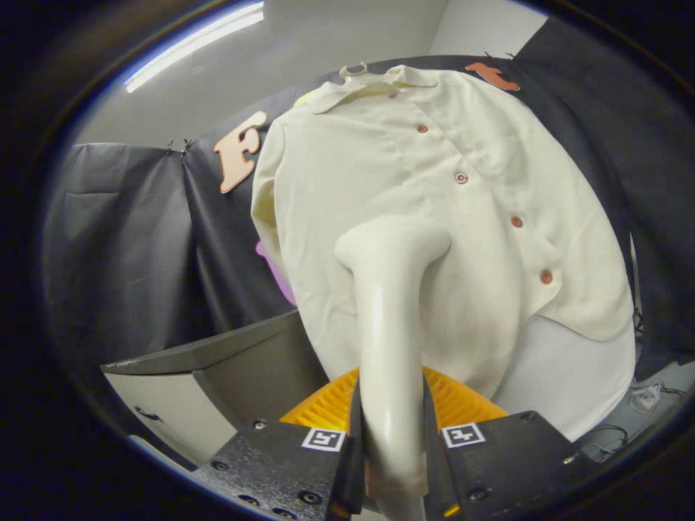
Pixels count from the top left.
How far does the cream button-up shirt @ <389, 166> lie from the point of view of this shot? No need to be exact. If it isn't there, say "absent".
The depth is 26 centimeters.
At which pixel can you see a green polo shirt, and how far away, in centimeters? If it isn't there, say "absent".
absent
